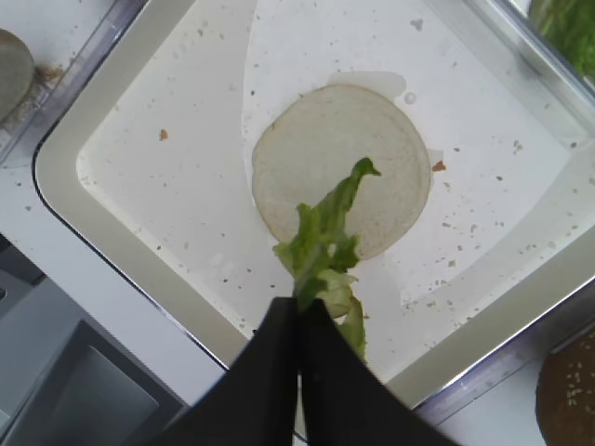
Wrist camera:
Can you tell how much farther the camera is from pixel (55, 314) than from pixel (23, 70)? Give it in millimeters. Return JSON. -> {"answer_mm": 282}
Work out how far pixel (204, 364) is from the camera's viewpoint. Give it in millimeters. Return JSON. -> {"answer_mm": 303}
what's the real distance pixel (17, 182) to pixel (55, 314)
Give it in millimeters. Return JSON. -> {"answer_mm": 291}
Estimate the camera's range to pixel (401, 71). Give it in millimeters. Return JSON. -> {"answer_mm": 237}
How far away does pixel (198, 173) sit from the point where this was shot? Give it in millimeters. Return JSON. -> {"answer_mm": 266}
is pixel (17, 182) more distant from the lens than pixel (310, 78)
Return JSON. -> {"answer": true}
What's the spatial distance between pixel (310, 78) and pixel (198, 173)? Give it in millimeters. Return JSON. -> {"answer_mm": 85}
